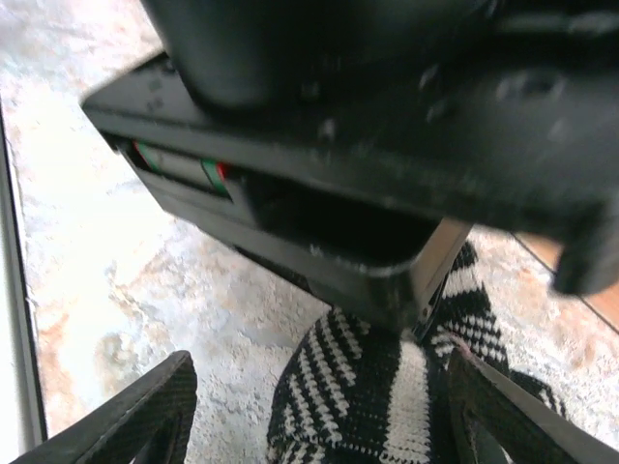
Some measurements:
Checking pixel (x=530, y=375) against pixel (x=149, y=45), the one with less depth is pixel (x=530, y=375).
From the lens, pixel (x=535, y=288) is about 21 cm away.
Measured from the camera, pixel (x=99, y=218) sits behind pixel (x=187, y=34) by 12 cm.
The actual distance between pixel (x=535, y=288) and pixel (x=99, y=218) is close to 23 cm.
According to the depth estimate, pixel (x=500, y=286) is 20 cm from the camera.
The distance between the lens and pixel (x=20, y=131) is 20 cm.
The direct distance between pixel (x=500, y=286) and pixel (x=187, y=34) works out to 20 cm.
